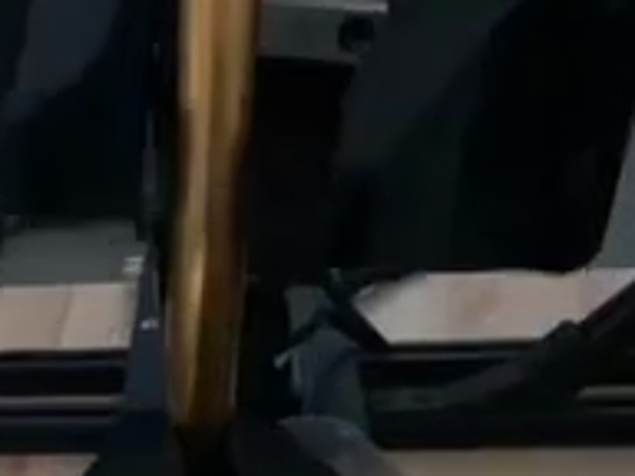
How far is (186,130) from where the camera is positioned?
95mm

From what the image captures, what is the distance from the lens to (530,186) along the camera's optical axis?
15.5cm

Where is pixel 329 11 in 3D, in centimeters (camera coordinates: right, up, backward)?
(0.1, 3.4, -16.7)

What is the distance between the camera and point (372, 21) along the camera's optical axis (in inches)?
6.54

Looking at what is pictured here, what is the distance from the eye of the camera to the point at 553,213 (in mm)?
159

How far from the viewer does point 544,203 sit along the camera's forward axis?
0.517ft

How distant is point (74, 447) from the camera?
55.4cm

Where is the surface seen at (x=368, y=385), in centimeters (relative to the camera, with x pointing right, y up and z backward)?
(2.6, -8.0, -59.3)

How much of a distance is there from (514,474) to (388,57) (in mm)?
467

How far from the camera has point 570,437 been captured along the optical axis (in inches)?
22.58

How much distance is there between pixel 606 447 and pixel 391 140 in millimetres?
499

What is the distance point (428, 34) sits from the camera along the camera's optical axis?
0.385 ft

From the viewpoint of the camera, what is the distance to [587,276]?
0.731 m

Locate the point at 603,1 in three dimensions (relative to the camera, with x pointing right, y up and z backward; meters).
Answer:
(0.036, 0.031, -0.150)
